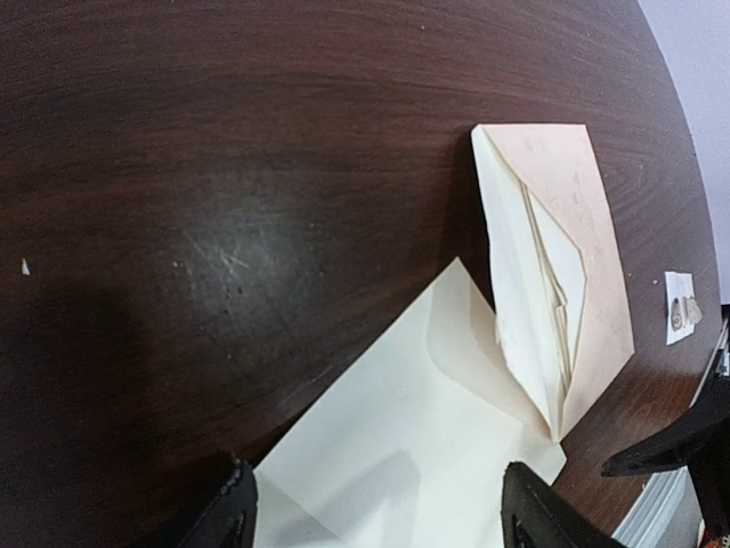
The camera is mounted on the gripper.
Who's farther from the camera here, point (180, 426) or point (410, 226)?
My answer is point (410, 226).

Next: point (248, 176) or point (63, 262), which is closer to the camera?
Pretty sure it's point (63, 262).

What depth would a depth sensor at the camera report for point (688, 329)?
Close to 32.1 centimetres.

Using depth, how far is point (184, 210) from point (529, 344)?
14.8 centimetres

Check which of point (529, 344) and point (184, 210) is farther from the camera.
Point (529, 344) lies farther out.

